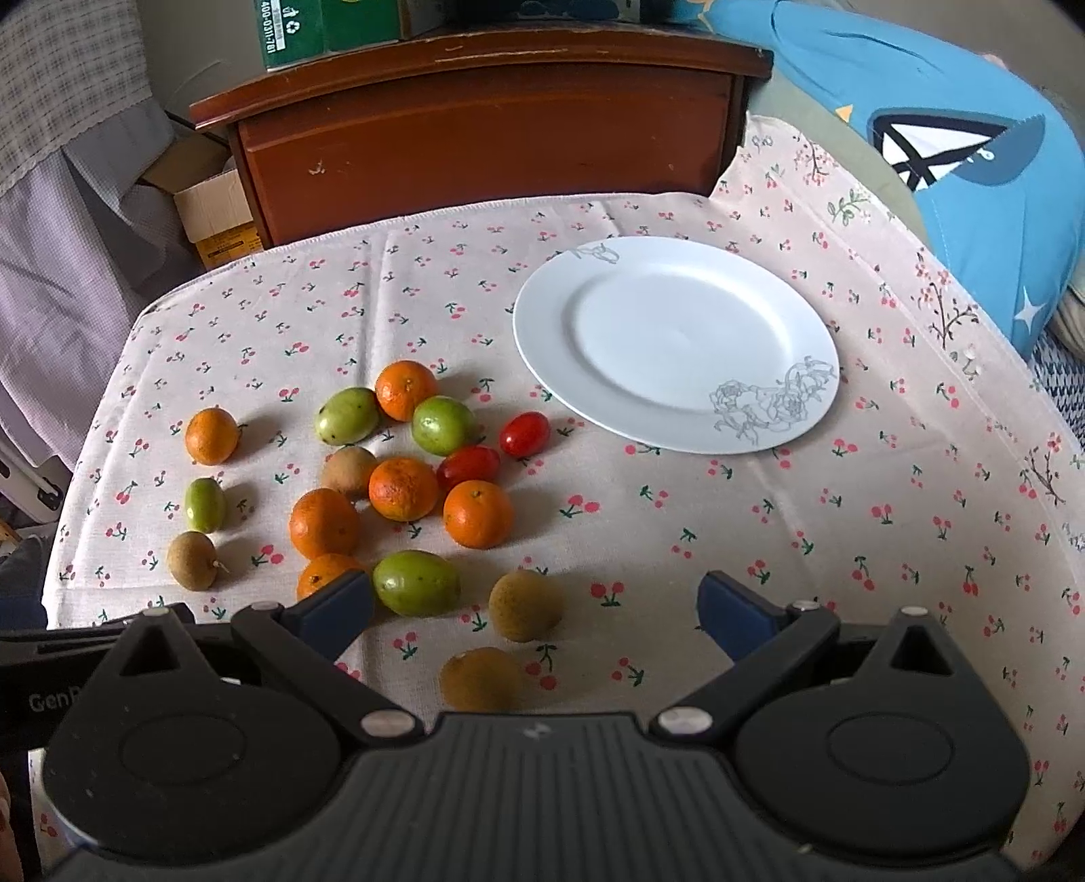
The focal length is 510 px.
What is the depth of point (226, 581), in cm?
20.6
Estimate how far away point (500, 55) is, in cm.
29.0
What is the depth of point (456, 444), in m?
0.24
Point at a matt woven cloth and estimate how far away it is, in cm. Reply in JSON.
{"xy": [678, 610], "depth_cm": 19.5}
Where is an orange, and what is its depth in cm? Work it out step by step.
Pixel: (478, 513)
Opposite edges: (442, 515), (513, 515)
Apparent size = 513 − 442 = 71 px
Actual size ≈ 3.0 cm
Depth = focal length × actual size / apparent size = 510 × 3.0 / 71 = 21.5 cm
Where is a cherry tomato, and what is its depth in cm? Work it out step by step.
Pixel: (523, 434)
Opposite edges: (500, 448), (549, 423)
Apparent size = √((549 − 500)² + (448 − 423)²) = 55 px
Actual size ≈ 2.6 cm
Depth = focal length × actual size / apparent size = 510 × 2.6 / 55 = 24.1 cm
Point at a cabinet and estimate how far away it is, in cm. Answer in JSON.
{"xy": [489, 136], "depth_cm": 35.8}
